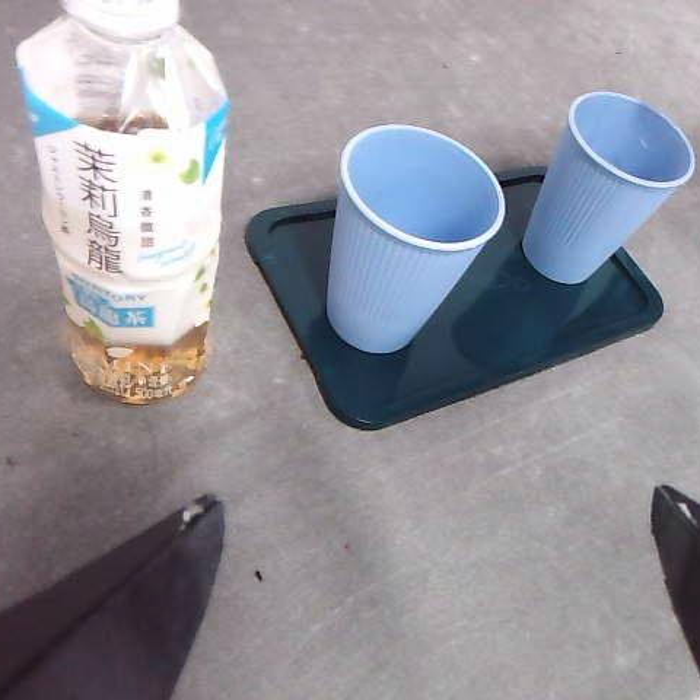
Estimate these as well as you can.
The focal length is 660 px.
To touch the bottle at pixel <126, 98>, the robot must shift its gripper 3.9 inches left, 2.8 inches up and 4.6 inches forward.
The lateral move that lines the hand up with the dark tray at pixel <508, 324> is 1.7 inches right.
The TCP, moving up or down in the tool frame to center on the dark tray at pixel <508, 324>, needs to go 2.6 inches down.
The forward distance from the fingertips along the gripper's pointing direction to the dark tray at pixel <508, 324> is 12.2 inches.
